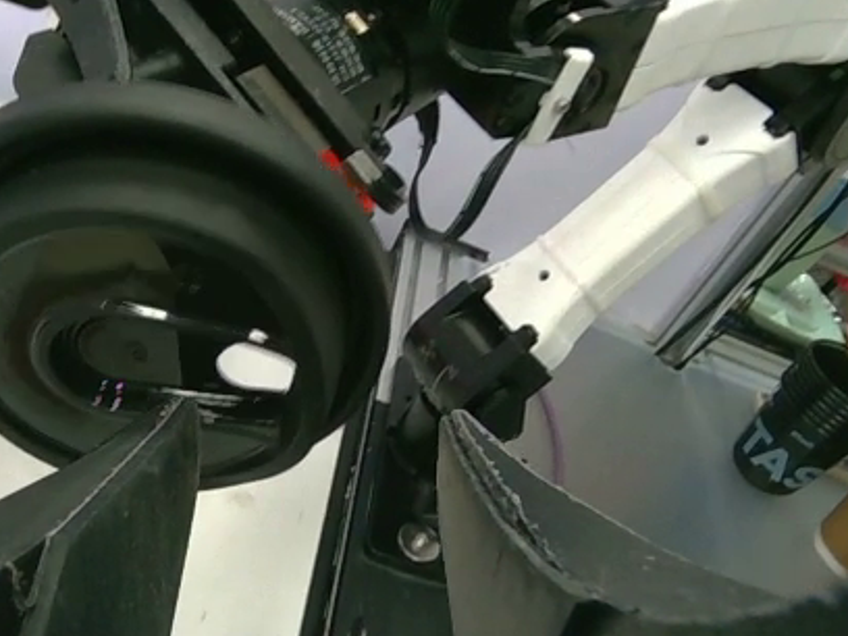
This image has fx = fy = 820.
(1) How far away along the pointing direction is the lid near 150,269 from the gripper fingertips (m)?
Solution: 0.014 m.
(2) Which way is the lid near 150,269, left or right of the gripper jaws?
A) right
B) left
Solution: B
